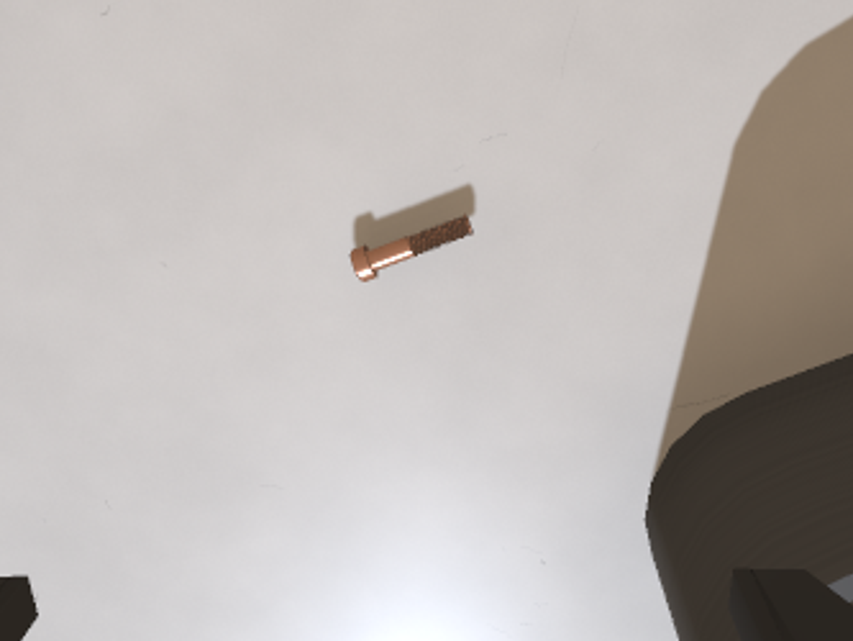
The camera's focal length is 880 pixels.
What distance lies between the bolt at <406, 247> and the tips of the gripper, in centimeters?
Answer: 13.1 cm
Fingertips to the surface at <739, 549>, what's the distance, in centimeters?
Answer: 11.9 cm
How close are the fingertips to the surface at <108, 537>, distance-wise, in centimeters?
Answer: 19.2 cm
